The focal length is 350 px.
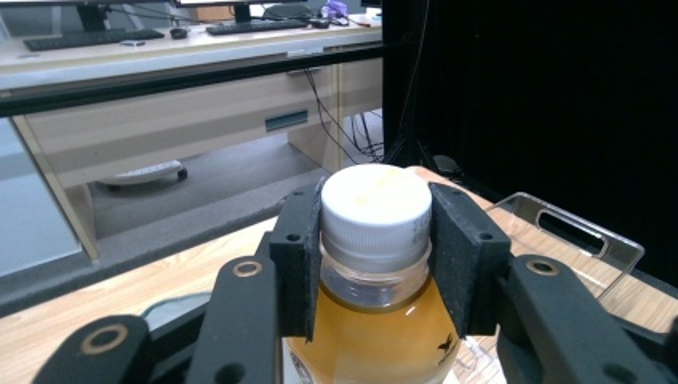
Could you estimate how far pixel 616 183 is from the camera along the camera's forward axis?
1.155 meters

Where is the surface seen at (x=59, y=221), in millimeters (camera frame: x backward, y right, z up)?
(-1237, -1006, -106)

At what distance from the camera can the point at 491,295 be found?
0.234 ft

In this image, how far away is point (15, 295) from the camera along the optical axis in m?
1.207

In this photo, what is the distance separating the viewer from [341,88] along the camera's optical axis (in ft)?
5.532

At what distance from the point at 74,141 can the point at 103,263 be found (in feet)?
1.589

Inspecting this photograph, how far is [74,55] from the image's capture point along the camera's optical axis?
1.116 metres

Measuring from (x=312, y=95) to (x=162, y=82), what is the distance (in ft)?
2.513

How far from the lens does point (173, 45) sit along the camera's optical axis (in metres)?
1.246

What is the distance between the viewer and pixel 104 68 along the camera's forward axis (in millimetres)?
1095

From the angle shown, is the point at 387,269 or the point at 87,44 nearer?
the point at 387,269

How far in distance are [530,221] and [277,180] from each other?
153.0cm

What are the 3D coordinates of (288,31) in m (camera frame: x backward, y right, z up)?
(-1.529, -0.226, 0.712)

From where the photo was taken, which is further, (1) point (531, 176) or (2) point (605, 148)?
(1) point (531, 176)

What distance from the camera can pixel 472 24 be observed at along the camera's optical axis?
55.46 inches

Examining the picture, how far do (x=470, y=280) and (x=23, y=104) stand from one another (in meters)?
1.088

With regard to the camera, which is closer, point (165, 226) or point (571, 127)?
point (571, 127)

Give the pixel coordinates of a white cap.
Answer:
[376,207]
